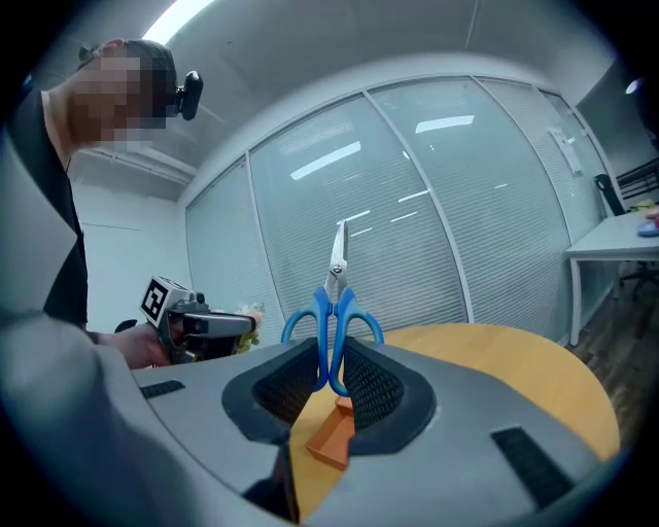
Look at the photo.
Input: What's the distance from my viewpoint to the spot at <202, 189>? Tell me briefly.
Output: Estimated at 127.8 cm.
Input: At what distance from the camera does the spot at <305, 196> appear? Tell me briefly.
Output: The depth is 95.6 cm.
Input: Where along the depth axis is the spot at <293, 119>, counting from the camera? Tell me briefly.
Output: It's 97.3 cm away.
